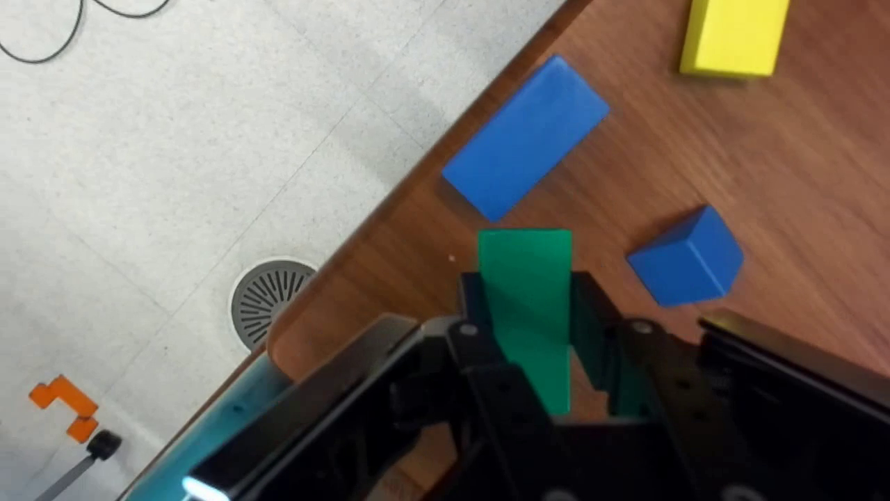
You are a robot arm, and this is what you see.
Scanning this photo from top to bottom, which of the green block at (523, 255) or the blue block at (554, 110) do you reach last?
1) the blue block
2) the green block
2

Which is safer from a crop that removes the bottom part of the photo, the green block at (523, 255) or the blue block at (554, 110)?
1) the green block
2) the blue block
2

